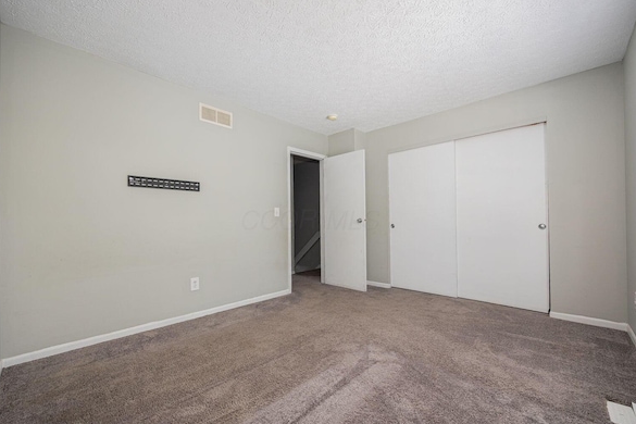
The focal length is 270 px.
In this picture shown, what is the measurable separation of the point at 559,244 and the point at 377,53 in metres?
2.57

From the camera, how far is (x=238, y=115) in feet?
10.6

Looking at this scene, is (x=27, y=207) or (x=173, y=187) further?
(x=173, y=187)

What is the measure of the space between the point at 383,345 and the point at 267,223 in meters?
2.04

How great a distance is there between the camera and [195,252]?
2.77 metres

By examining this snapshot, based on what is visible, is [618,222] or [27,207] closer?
[27,207]

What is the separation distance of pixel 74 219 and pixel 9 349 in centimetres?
96

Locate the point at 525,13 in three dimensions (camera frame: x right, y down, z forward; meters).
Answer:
(1.42, -1.36, 1.93)

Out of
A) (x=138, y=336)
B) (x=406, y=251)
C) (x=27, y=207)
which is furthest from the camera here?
(x=406, y=251)

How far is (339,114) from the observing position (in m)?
3.61

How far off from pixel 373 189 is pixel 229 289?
8.42ft

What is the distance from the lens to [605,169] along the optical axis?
2.55 metres

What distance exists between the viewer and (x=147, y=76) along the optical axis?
2.52 metres

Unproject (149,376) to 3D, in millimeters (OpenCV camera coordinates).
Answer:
(-1093, 1066, 1665)

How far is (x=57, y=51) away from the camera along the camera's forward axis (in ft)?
6.72

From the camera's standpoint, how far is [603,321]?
8.18 feet

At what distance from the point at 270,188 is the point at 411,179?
200cm

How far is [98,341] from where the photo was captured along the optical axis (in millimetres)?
2107

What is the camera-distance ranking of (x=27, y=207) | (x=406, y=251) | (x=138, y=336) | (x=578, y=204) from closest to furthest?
1. (x=27, y=207)
2. (x=138, y=336)
3. (x=578, y=204)
4. (x=406, y=251)

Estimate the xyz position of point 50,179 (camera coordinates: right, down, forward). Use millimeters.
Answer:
(-2025, -240, 1963)

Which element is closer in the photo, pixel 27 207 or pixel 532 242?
pixel 27 207

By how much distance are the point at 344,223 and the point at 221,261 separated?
1866 millimetres

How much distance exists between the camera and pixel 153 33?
200cm
